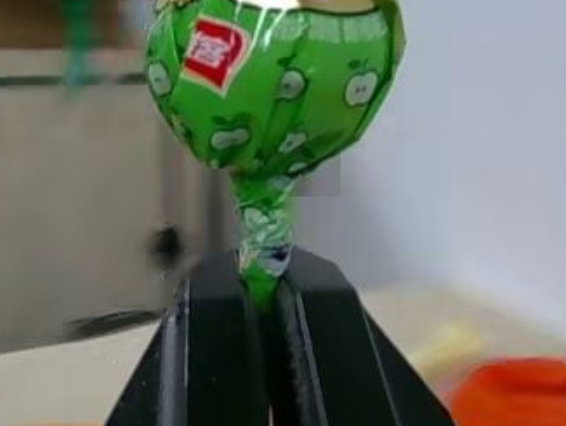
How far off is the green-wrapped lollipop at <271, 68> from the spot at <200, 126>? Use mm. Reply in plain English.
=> They're about 11 millimetres apart.
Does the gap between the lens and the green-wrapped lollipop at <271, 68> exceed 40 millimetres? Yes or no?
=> yes
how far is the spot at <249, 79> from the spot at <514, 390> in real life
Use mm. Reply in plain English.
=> Close to 465 millimetres.
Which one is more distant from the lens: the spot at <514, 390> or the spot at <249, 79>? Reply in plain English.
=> The spot at <514, 390> is deeper.
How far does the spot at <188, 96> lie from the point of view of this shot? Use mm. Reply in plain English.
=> Maybe 86 millimetres.
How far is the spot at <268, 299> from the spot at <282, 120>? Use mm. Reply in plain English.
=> ~22 millimetres
